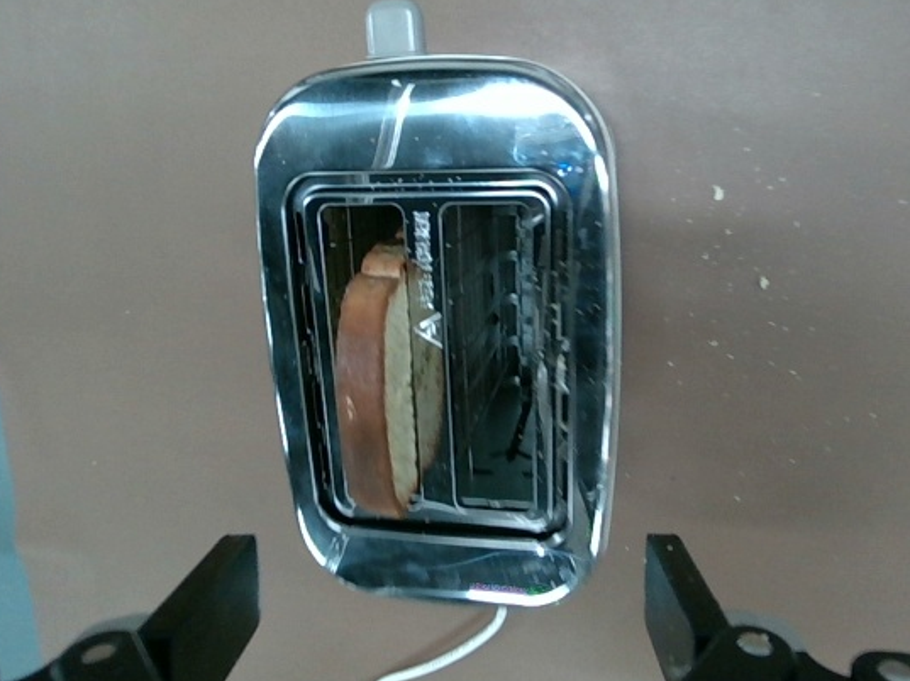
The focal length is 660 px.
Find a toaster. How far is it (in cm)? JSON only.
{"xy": [439, 199], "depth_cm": 25.9}
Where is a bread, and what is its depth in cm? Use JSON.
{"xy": [390, 370], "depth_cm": 24.4}
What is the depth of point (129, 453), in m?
0.55
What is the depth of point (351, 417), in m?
0.24
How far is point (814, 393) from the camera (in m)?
0.44
